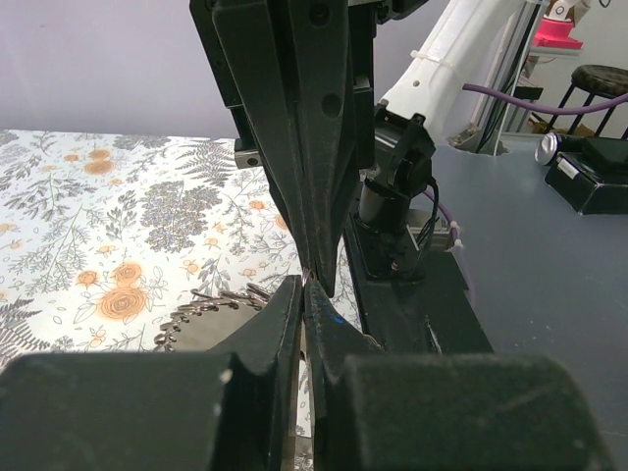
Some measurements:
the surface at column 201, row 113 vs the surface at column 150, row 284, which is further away The surface at column 201, row 113.
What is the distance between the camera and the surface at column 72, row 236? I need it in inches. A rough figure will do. 17 in.
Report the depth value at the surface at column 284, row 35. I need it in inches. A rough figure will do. 6 in.
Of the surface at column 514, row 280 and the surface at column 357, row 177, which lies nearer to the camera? The surface at column 357, row 177.
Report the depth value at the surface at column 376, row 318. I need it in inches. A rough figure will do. 15 in.
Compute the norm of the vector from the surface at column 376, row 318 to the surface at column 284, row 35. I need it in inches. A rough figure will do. 12 in.
